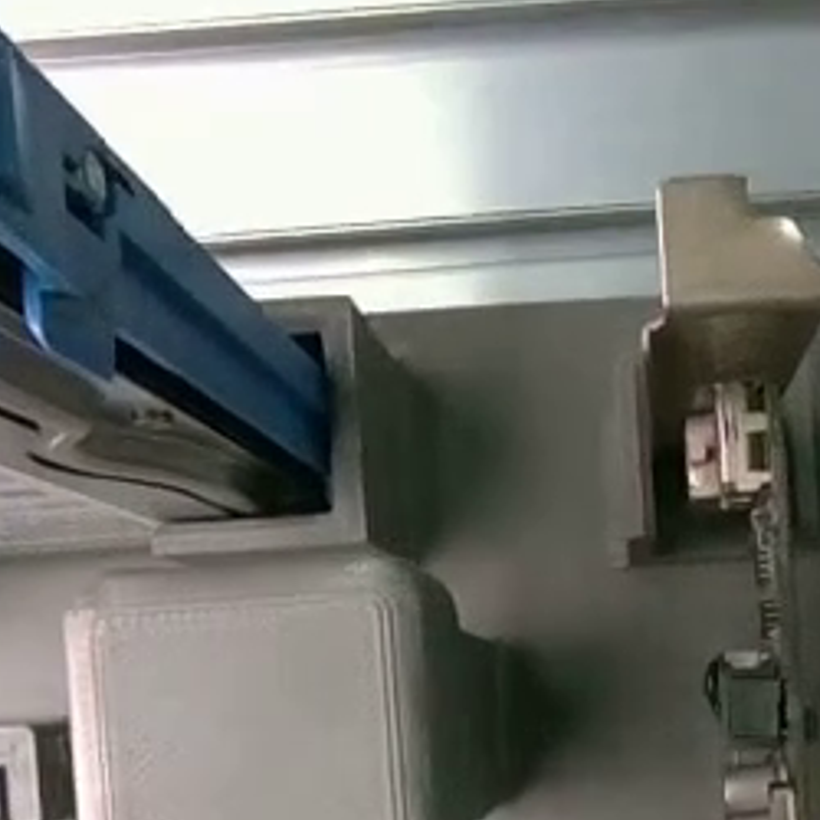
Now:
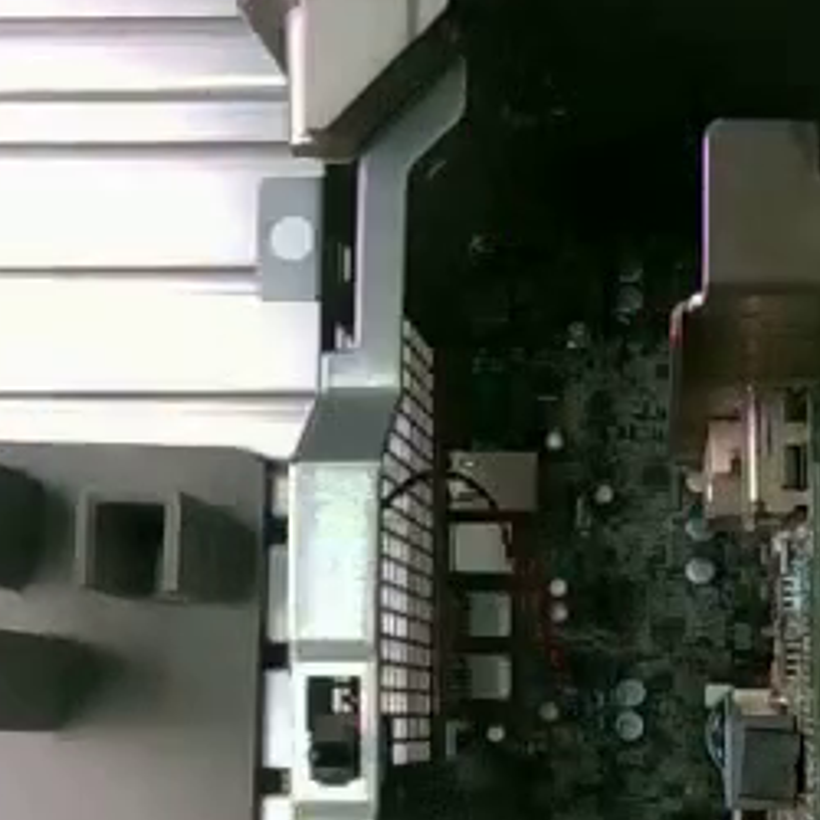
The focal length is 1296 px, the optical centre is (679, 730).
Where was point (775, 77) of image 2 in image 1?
out of view
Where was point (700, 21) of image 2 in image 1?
out of view
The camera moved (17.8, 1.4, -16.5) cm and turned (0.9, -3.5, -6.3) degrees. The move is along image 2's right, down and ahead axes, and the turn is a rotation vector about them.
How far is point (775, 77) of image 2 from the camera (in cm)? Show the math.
Match in image 1: out of view, so can't triangulate
Depth ~ 31.8 cm
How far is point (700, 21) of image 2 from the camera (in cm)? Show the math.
Match in image 1: out of view, so can't triangulate
Depth ~ 28.7 cm
